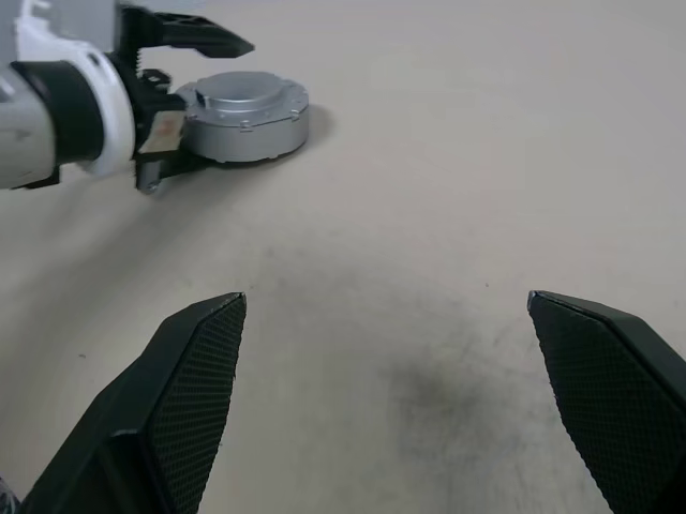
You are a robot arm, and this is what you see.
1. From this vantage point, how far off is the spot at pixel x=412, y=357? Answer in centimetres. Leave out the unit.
18.1
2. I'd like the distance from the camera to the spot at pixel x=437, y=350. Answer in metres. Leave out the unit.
0.182
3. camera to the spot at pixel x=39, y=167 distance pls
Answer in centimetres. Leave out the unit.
19.2
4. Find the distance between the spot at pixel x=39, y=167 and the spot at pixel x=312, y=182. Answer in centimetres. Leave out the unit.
14.7
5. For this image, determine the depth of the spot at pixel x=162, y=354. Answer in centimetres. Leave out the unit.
6.8
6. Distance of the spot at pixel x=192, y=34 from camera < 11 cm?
No
